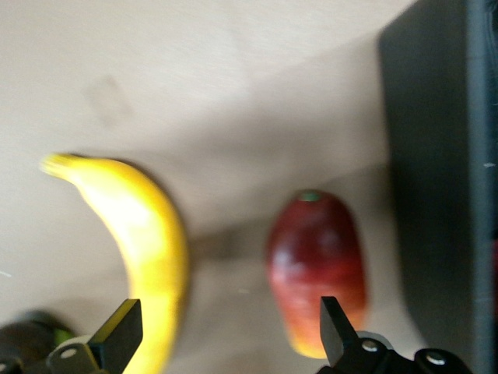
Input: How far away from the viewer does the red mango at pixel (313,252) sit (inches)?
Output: 6.8 inches.
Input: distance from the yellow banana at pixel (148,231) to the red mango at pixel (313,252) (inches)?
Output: 4.1 inches.
